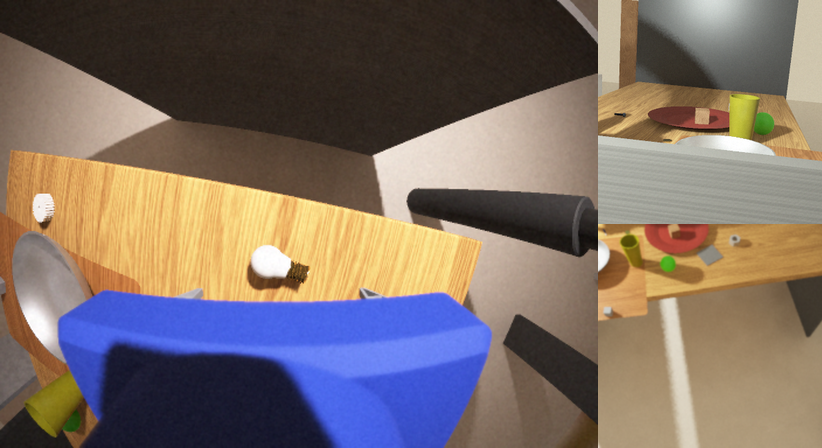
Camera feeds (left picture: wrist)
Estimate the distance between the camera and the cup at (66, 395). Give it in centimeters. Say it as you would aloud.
twenty centimetres
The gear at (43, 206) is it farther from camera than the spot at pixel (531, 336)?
nope
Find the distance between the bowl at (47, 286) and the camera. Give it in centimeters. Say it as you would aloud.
twenty-three centimetres
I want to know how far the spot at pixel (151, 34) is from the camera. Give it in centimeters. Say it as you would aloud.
twenty-two centimetres
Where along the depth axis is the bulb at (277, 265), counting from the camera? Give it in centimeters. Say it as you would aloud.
twenty centimetres
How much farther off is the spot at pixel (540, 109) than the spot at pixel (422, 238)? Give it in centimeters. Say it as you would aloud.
fifty-four centimetres
